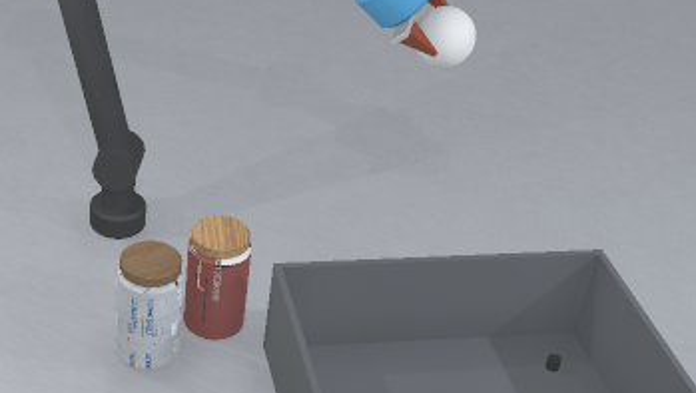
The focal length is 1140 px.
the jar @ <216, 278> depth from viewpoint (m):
1.24
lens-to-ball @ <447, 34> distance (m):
1.25
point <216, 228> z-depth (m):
1.25
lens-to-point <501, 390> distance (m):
1.29
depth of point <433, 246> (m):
1.50
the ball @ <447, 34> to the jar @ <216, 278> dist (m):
0.36
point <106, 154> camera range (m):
1.36
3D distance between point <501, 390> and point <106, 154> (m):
0.53
